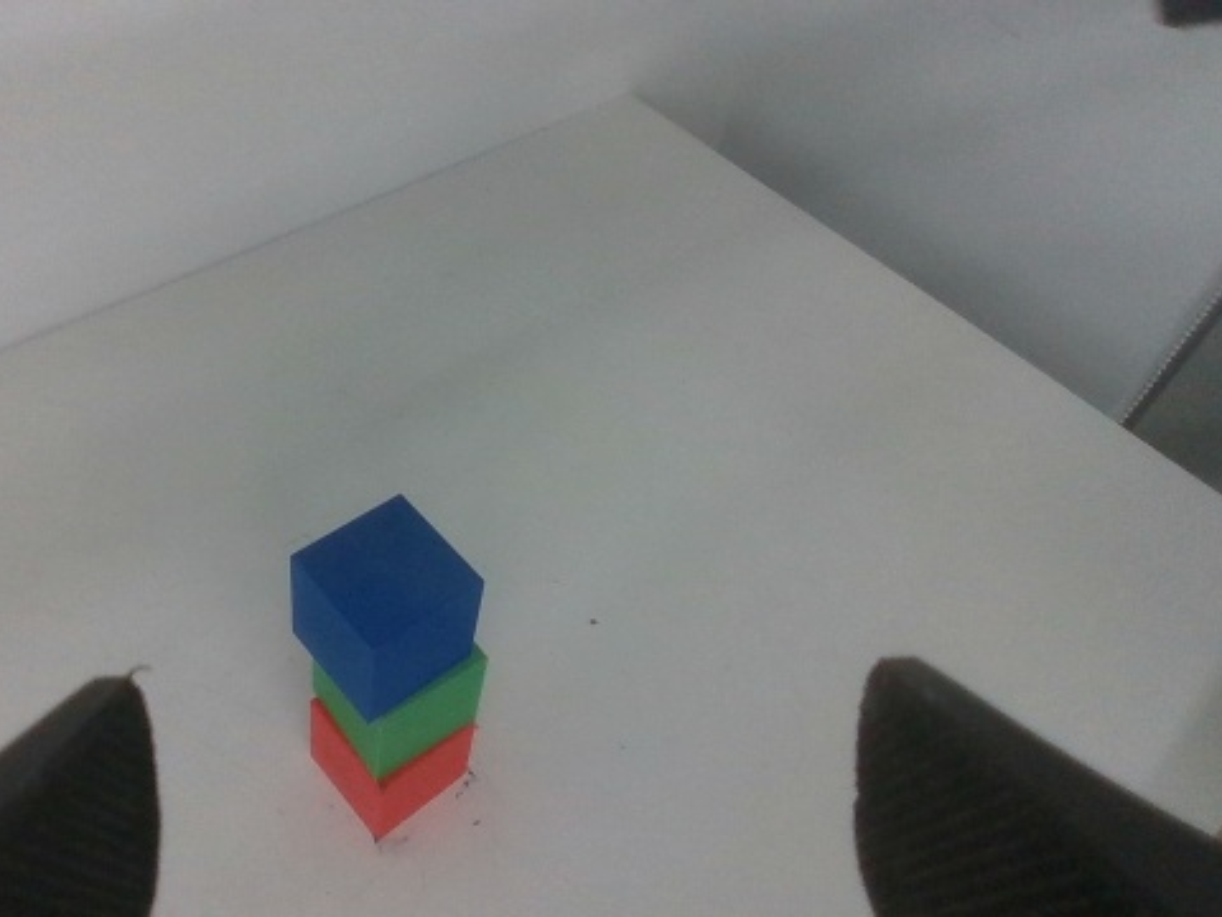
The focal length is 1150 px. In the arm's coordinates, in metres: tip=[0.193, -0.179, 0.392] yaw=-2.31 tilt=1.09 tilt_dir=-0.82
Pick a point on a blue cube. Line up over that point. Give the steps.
Blue cube: at (388, 599)
Where the gripper would land: below the image
Offset right in the image ≈ 0.000 m
Offset up in the image ≈ 0.173 m
Image right, in the arm's axes = (cos(yaw), sin(yaw)) = (cos(-2.31), sin(-2.31)) = (-0.674, -0.739)
Image up, in the arm's axes = (-sin(yaw), cos(yaw)) = (0.739, -0.674)
Move = offset right × image right + offset up × image up = 0.000 × (-0.674, -0.739) + 0.173 × (0.739, -0.674) = (0.128, -0.117) m
New position = tip + move = (0.193, -0.179) + (0.128, -0.117) = (0.321, -0.296) m
Length of the move = √(0.128² + (-0.117)²) = 0.173 m
Lined up to begin with (within 0.02 m)? 0.173 ≥ 0.02, so no
